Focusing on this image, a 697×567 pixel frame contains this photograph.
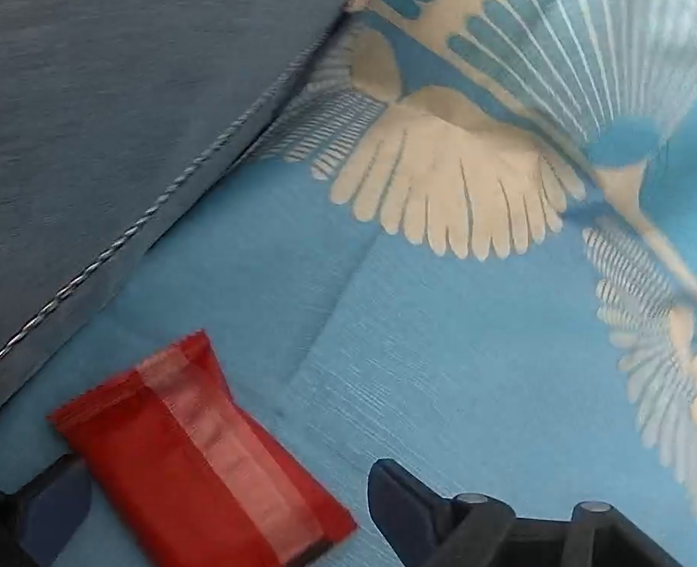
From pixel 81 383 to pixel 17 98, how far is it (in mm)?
120

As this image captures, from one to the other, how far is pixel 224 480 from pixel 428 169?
0.667 feet

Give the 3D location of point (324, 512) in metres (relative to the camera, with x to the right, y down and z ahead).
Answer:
(-0.005, 0.067, 0.158)

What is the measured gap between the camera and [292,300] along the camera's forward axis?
217 millimetres

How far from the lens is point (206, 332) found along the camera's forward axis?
0.637 feet

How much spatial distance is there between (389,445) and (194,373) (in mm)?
78

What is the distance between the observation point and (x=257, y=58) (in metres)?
0.177

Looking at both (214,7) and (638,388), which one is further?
(638,388)

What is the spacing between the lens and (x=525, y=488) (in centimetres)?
22.4

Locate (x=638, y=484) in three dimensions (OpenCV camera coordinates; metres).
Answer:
(0.166, 0.104, 0.271)

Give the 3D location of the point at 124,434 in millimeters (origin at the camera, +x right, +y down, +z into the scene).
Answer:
(-65, 44, 151)

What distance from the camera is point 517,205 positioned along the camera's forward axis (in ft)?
1.037

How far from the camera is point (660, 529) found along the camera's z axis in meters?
0.264

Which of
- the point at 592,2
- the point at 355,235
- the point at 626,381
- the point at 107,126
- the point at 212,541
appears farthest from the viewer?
the point at 626,381

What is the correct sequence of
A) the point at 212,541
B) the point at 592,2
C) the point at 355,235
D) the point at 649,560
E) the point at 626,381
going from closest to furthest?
1. the point at 649,560
2. the point at 212,541
3. the point at 355,235
4. the point at 592,2
5. the point at 626,381

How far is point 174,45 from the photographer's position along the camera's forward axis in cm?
10.9

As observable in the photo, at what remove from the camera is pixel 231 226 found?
22.8cm

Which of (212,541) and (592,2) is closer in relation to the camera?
(212,541)

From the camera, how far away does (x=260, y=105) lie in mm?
228

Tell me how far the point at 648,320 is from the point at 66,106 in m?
0.380

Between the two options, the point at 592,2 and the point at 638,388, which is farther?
the point at 638,388

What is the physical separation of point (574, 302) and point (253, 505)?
23.1 cm

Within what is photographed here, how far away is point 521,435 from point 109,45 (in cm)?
22.1
